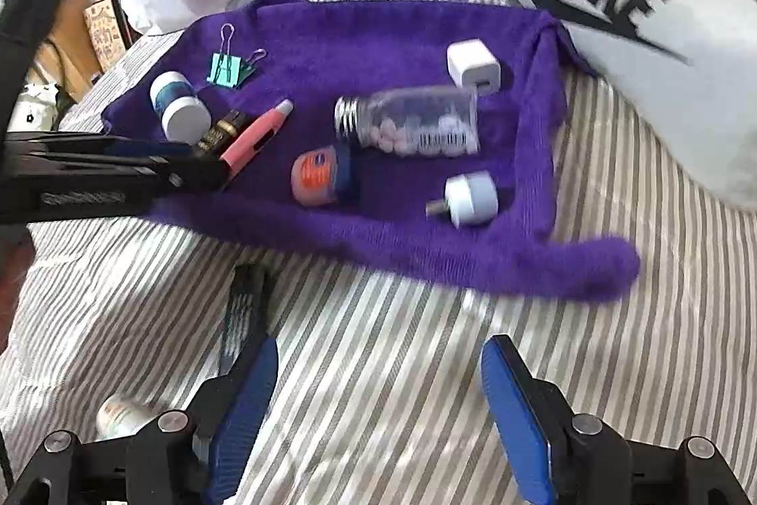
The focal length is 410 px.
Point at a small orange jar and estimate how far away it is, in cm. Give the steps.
Location: (319, 176)
Endpoints: (291, 181), (353, 170)
Span in pixels = sqrt((353 - 291)**2 + (181 - 170)**2) = 63 px
True span ~ 3.5 cm
Depth = focal length * true span / span in pixels = 410 * 3.5 / 63 = 22.8 cm
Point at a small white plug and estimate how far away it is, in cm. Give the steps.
Location: (470, 198)
Endpoints: (425, 208), (497, 194)
Span in pixels = sqrt((497 - 425)**2 + (208 - 194)**2) = 73 px
True span ~ 3.6 cm
Depth = focal length * true span / span in pixels = 410 * 3.6 / 73 = 20.2 cm
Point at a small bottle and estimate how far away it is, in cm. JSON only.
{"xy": [124, 416], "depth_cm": 15.6}
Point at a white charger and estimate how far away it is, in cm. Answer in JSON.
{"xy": [473, 65], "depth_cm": 23.7}
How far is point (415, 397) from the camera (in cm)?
17.1
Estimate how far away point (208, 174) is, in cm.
19.9
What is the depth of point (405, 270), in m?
0.188
